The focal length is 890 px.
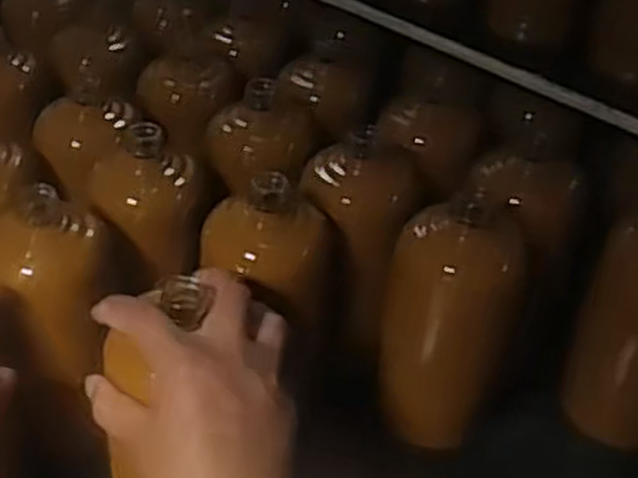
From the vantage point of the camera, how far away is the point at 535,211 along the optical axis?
61.5 cm

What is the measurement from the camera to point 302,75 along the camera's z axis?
0.733 m

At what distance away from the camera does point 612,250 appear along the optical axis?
0.608 metres

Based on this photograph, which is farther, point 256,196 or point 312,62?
point 312,62

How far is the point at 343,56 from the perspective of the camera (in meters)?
0.869

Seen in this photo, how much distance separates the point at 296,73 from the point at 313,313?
9.70 inches

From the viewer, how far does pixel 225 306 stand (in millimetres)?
458

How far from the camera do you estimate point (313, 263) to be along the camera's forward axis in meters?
0.571

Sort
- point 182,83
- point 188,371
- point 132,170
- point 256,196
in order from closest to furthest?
1. point 188,371
2. point 256,196
3. point 132,170
4. point 182,83

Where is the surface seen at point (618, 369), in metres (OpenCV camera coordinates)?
(0.203, 0.089, 0.625)

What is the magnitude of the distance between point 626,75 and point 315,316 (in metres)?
0.326

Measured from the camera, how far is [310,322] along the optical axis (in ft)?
1.893

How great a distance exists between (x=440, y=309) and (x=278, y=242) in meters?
0.119

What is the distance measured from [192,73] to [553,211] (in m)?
0.304

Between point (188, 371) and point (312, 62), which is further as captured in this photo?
point (312, 62)

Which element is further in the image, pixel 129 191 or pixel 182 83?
pixel 182 83

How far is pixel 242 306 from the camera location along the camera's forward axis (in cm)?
46.8

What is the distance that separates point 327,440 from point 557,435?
16.4cm

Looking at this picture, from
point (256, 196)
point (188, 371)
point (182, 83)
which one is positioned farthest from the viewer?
point (182, 83)

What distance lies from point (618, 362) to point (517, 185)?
13.8 centimetres

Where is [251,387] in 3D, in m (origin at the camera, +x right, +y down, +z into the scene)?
(-0.033, 0.071, 0.426)

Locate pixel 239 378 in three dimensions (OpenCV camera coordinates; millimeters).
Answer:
(-38, 67, 426)

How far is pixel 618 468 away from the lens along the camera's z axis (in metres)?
0.634
